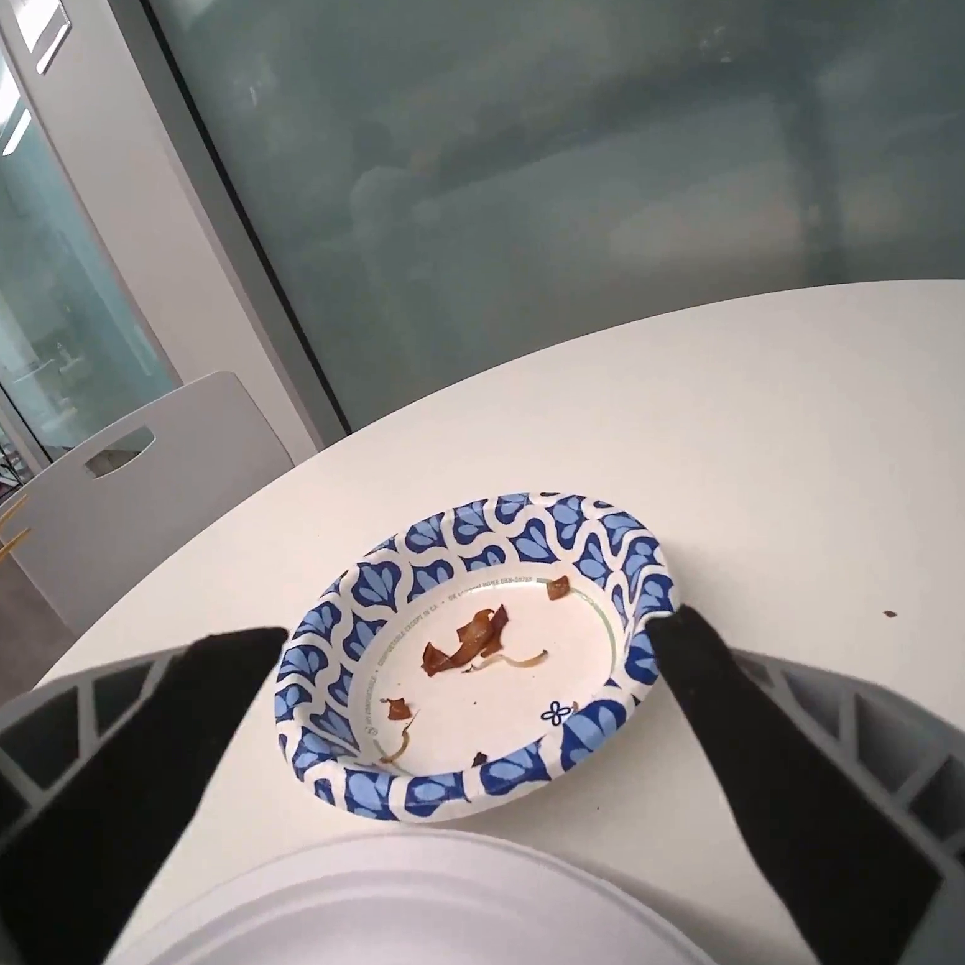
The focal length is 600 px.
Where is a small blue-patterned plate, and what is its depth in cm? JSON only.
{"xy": [390, 741], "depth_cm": 26.9}
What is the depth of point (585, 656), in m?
0.271
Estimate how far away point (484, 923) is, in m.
0.165
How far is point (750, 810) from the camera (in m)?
0.076
